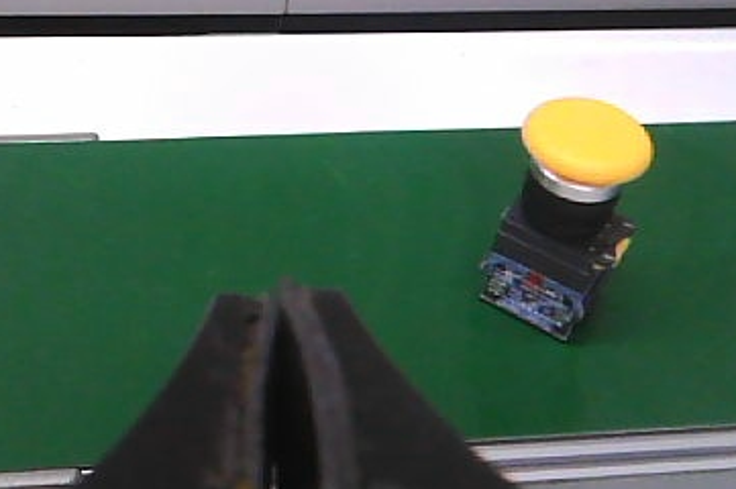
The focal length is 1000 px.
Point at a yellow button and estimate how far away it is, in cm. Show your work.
Position in the image: (584, 141)
Edge pixels: (522, 130), (651, 152)
Apparent span = sqrt((651 - 522)**2 + (152 - 130)**2) = 131 px
Physical span ~ 3.8 cm
Depth = focal length * physical span / apparent span = 1000 * 3.8 / 131 = 29.0 cm
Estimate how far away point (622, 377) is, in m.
0.325
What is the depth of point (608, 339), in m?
0.337
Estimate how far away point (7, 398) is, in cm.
30.9
